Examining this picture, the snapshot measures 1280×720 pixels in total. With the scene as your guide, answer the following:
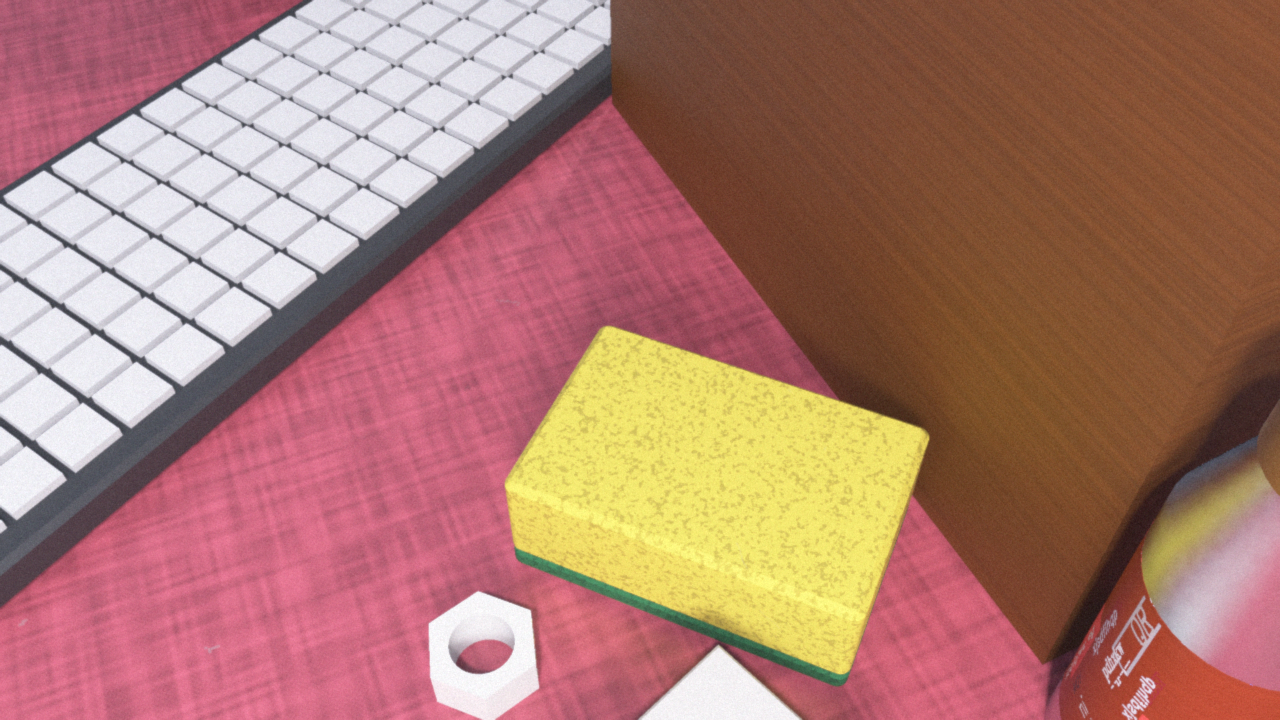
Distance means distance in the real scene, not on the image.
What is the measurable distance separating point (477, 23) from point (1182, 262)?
32.3 cm

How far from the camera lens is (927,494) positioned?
0.335 meters

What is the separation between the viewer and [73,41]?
0.489 m

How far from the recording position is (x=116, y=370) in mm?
354

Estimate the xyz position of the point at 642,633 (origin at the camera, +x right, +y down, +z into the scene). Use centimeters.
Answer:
(0.1, 7.2, 31.5)

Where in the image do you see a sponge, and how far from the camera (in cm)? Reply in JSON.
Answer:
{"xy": [717, 500], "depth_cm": 29.8}

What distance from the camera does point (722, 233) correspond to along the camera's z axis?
40.6 cm

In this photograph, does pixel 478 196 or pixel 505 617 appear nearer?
pixel 505 617

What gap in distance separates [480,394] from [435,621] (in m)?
0.086

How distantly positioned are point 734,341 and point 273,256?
5.94 inches

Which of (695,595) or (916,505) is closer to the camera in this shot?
(695,595)

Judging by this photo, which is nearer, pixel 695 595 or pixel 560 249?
pixel 695 595

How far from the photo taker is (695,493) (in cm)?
30.0

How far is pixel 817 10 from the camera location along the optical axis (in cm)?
30.1

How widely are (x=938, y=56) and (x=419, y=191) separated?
20.0 cm

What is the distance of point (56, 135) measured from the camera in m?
0.450

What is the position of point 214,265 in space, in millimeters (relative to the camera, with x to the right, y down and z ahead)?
(-135, -30, 381)

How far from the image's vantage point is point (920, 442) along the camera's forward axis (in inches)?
12.22
